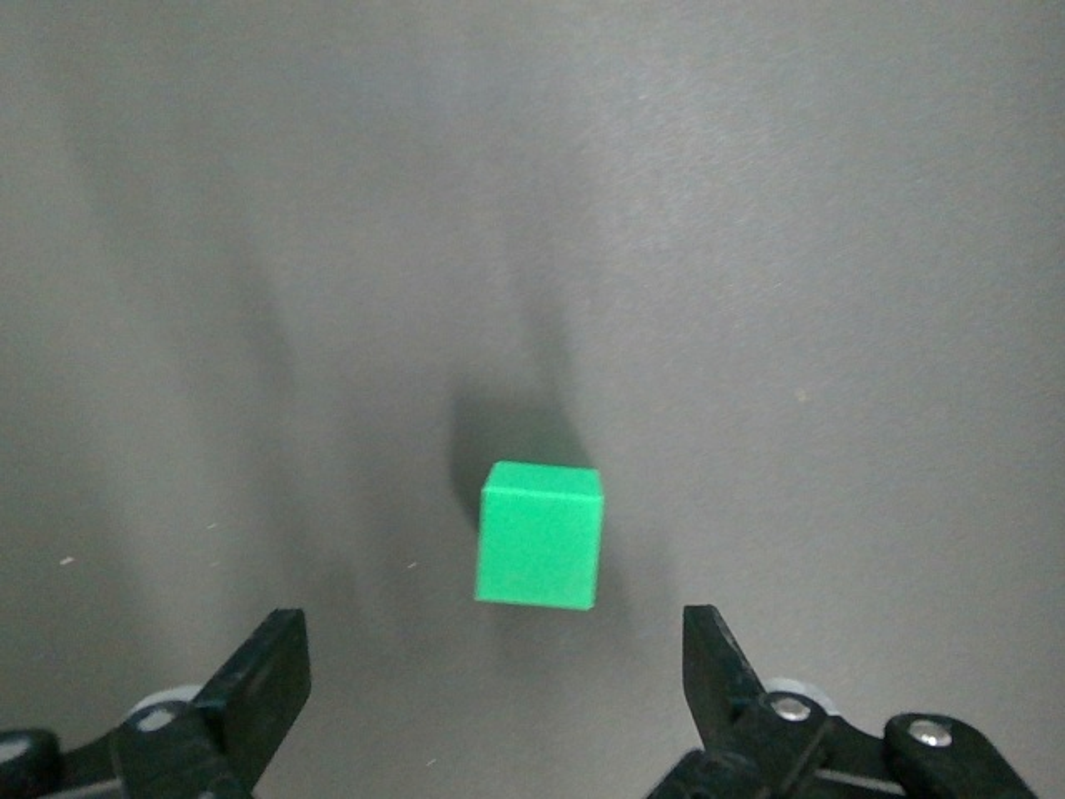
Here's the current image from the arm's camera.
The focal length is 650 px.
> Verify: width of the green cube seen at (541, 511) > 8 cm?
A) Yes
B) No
B
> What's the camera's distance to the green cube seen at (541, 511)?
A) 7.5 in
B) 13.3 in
A
